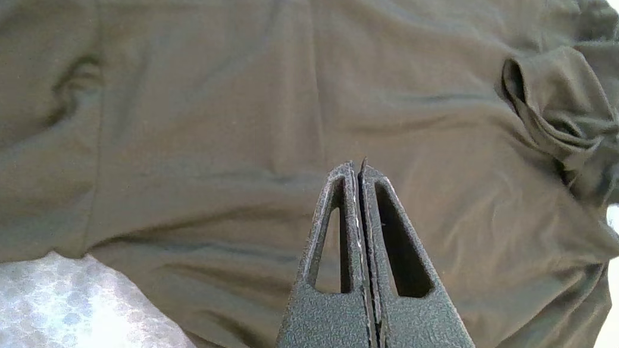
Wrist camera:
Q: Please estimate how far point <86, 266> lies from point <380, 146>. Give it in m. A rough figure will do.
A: ~0.17 m
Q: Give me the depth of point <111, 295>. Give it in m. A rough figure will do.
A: ~0.18 m
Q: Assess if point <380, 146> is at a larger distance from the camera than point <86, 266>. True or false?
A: true
